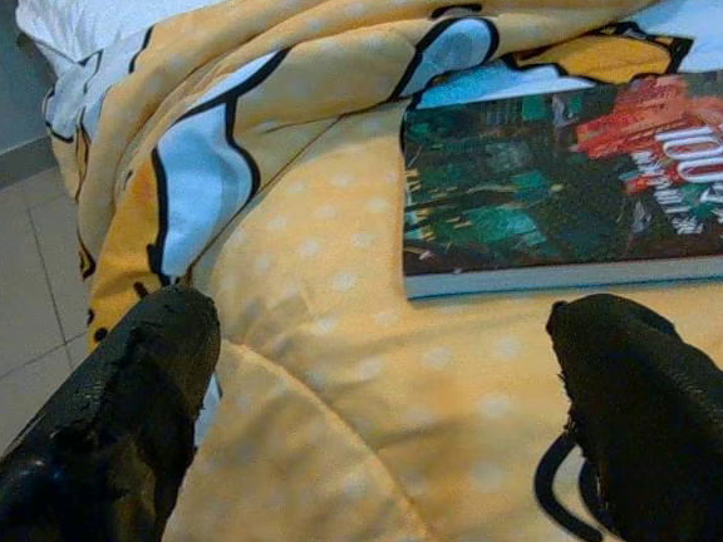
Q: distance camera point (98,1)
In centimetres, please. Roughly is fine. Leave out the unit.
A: 63
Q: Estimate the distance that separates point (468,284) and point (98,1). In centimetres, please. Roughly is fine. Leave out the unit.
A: 66
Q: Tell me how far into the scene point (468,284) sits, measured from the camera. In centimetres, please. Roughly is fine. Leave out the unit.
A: 21
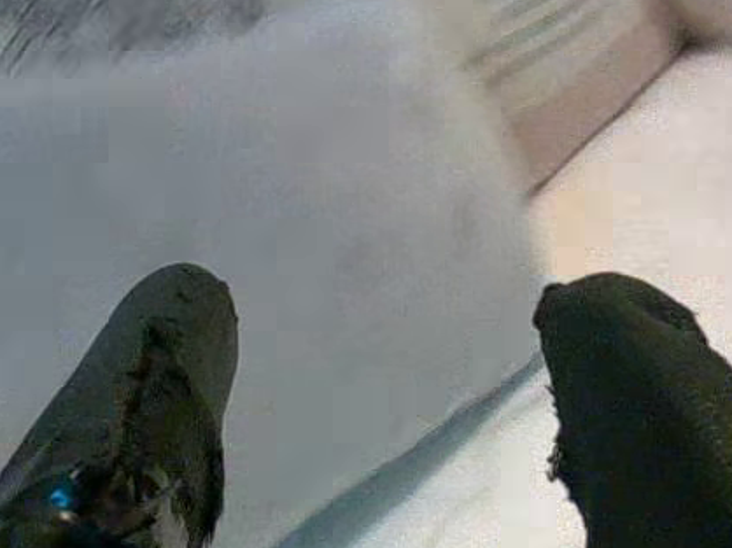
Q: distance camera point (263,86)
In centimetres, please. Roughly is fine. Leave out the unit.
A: 31
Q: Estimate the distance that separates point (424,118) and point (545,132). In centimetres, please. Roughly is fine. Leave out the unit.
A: 32
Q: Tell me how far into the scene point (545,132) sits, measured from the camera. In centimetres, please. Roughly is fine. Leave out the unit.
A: 65
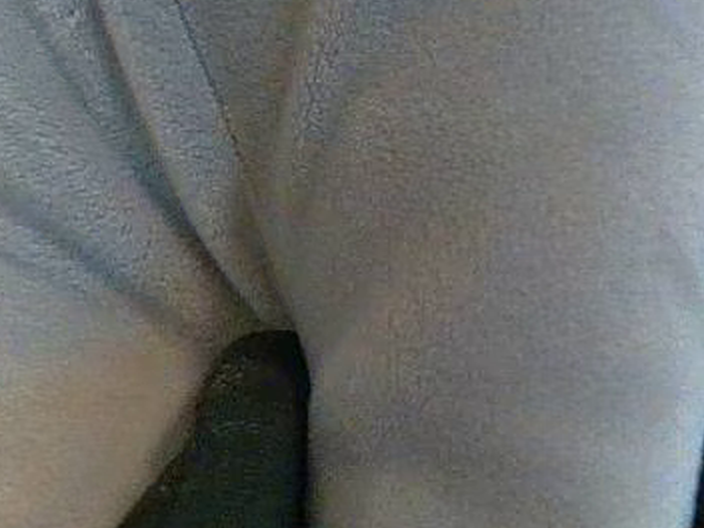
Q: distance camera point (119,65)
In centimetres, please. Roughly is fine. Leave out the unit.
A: 9
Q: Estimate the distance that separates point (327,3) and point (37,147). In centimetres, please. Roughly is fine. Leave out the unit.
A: 4
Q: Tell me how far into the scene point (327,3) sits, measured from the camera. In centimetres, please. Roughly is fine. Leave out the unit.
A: 8
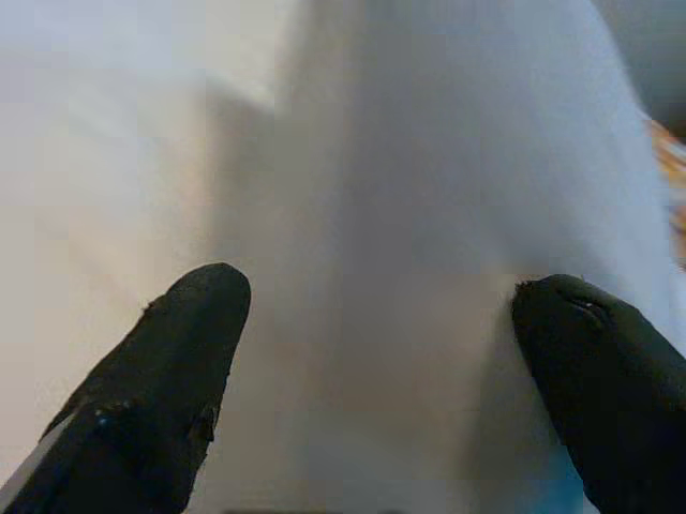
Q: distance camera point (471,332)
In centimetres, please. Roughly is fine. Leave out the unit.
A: 10
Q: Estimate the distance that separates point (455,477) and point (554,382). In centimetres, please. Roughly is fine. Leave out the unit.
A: 3
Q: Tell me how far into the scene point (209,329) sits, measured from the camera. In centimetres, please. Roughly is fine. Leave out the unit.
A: 8
